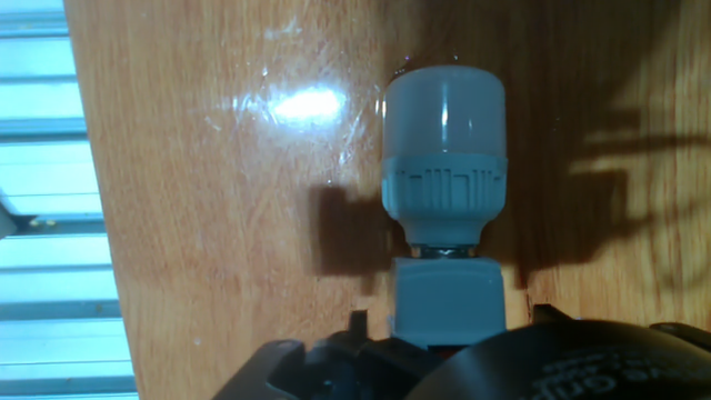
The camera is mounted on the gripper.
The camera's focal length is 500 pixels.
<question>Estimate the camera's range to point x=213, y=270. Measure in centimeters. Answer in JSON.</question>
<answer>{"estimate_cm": 24.7}</answer>
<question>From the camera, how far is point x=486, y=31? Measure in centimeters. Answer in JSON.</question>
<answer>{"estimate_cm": 21.9}</answer>
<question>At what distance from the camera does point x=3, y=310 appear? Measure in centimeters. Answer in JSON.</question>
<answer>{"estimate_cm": 25.3}</answer>
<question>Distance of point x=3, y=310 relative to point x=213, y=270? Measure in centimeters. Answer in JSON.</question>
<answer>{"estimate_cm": 11.0}</answer>
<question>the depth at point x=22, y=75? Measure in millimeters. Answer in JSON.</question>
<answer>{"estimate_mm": 221}</answer>
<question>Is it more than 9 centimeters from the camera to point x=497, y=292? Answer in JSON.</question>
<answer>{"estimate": true}</answer>
